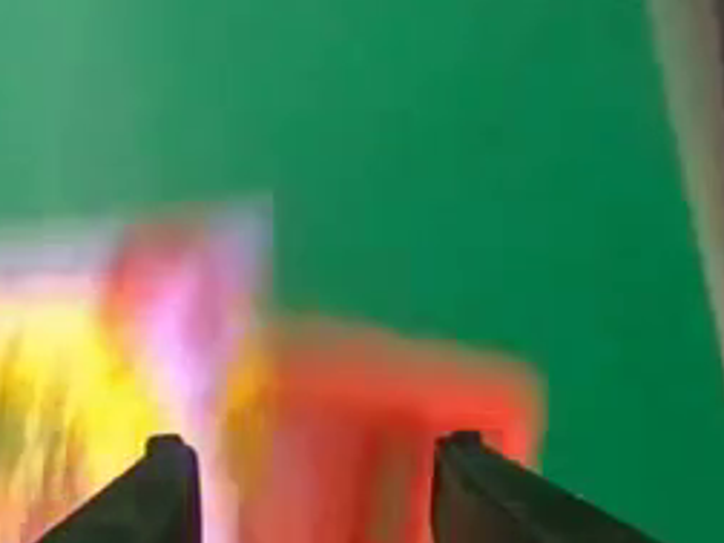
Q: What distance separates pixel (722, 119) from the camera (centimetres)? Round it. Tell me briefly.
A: Measured from the camera, pixel (722, 119) is 30 centimetres away.
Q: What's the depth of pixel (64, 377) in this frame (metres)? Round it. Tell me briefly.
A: From the viewpoint of this photo, pixel (64, 377) is 0.16 metres away.
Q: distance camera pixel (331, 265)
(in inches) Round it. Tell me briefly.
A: The camera sees pixel (331, 265) at a depth of 10 inches.
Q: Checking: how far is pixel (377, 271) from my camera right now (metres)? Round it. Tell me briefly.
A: The camera sees pixel (377, 271) at a depth of 0.25 metres.
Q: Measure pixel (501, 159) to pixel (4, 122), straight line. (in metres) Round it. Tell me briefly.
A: distance from pixel (501, 159) to pixel (4, 122) is roughly 0.13 metres
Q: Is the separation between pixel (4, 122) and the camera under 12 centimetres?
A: no
